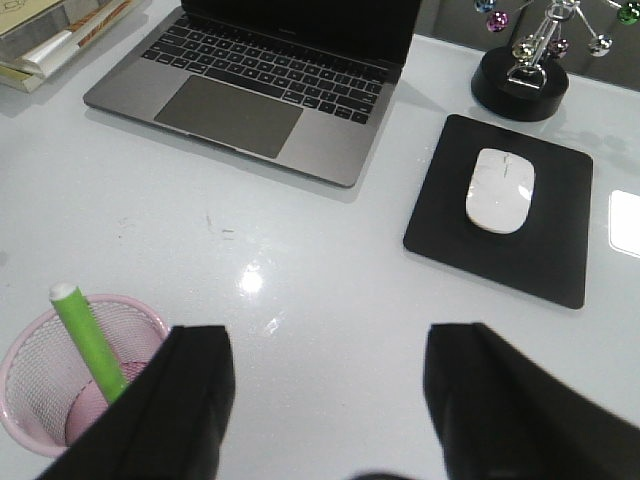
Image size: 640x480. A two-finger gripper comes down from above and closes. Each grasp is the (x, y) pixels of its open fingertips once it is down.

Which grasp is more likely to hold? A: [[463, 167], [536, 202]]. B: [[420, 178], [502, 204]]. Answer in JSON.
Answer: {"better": "A", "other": "finger_hits_object"}

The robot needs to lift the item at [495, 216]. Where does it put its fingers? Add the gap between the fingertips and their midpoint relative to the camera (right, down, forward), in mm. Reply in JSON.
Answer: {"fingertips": [[456, 183], [535, 209]], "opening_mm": 79, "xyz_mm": [176, -32, 489]}

